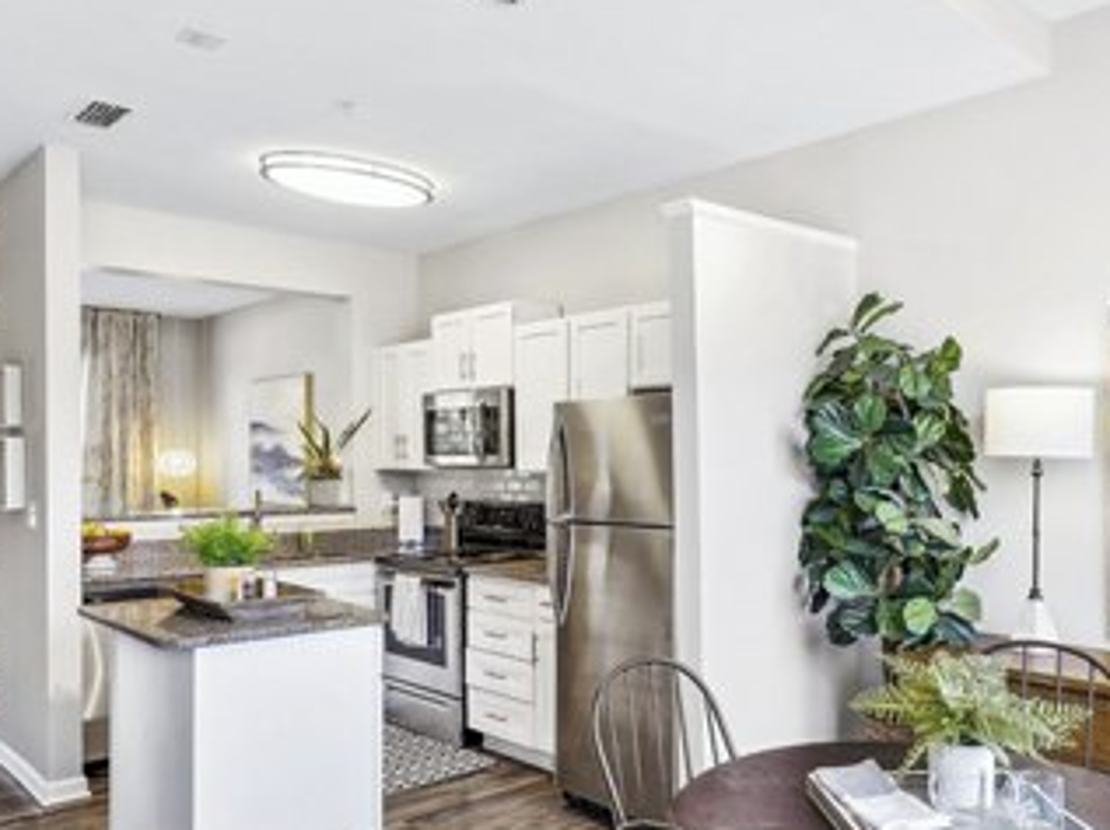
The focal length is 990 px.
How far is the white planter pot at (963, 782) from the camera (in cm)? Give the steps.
Endpoints: (928, 775), (996, 775)
Actual size ≈ 12.4 cm
Size in the image = 996 - 928 = 68 px
Distance = focal length * actual size / size in the image = 990 * 12.4 / 68 = 180.5 cm
